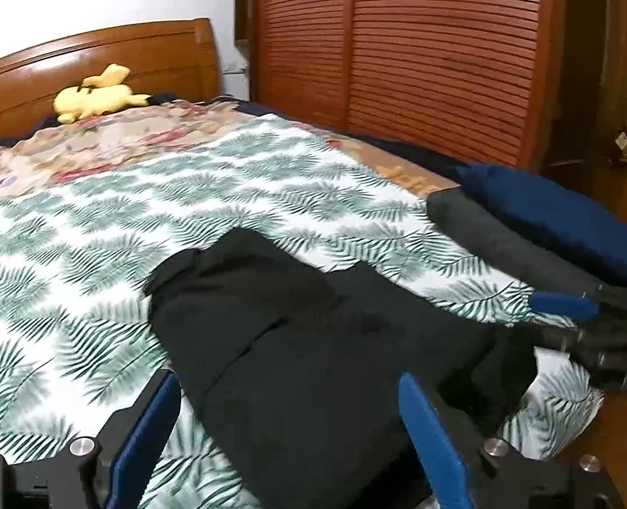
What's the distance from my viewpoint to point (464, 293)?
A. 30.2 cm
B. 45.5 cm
B.
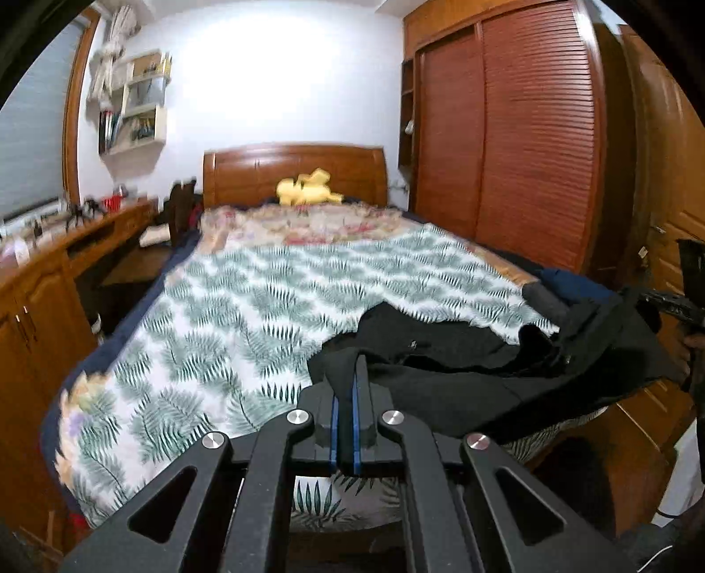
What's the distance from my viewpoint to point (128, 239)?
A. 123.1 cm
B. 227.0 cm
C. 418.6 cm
A.
